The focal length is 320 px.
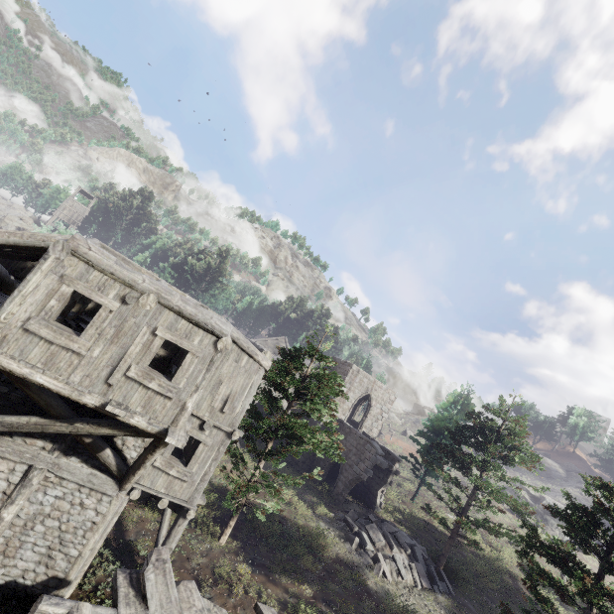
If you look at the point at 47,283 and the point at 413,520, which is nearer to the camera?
the point at 47,283

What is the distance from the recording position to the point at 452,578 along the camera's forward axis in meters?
19.0

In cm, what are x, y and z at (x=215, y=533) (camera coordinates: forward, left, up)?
(1439, 415, -1025)

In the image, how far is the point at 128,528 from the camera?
1283cm

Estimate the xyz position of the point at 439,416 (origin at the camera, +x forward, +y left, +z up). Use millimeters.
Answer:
(28450, -11783, -9728)

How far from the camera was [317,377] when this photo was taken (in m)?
14.7

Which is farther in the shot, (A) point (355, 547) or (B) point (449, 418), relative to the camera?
(B) point (449, 418)

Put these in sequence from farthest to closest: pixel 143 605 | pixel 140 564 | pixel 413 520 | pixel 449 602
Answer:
pixel 413 520
pixel 449 602
pixel 140 564
pixel 143 605

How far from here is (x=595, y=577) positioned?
35.1 feet

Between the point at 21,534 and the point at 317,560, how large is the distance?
12252mm

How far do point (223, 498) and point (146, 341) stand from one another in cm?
1355

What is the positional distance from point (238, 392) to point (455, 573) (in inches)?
773

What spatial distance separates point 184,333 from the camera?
8489 mm

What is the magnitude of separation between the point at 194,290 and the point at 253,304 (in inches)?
814

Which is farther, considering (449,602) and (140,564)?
(449,602)

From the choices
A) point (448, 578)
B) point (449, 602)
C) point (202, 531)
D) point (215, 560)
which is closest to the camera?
point (215, 560)

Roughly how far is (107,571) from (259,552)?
638 cm

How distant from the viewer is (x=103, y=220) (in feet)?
210

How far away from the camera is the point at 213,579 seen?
38.5ft

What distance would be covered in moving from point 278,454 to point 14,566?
8.17m

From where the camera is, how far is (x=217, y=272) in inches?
1952

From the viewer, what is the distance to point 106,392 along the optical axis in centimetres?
772

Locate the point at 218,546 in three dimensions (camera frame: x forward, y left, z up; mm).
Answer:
(13745, 3834, -10343)
